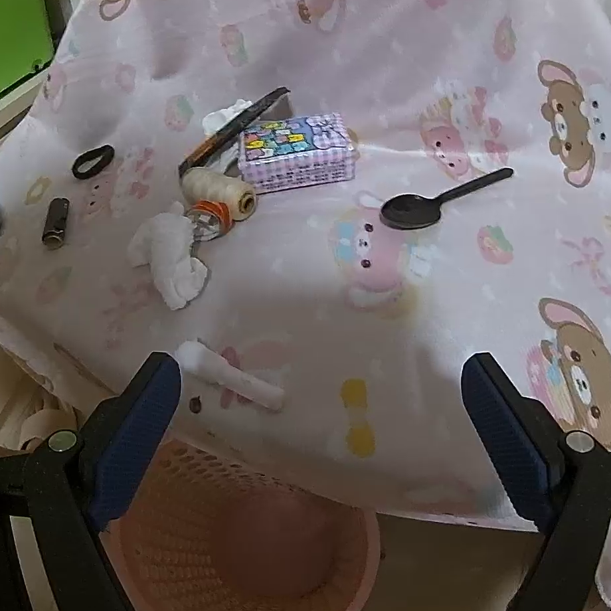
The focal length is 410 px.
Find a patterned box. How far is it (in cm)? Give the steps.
Pixel: (299, 153)
Edge pixels: (239, 161), (354, 143)
Size in pixels = √((354 − 239)² + (161 − 143)²) = 116 px
True size ≈ 7.3 cm
Distance from the camera = focal length × true size ÷ size in pixels = 410 × 7.3 ÷ 116 = 25.8 cm
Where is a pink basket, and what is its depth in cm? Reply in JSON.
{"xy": [242, 548], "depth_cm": 43.3}
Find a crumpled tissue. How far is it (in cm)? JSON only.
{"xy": [173, 256], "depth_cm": 20.4}
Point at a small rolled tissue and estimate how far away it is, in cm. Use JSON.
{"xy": [232, 376], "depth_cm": 17.0}
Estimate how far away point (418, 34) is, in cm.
23.3
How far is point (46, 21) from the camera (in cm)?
50.3
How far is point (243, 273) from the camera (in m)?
0.217
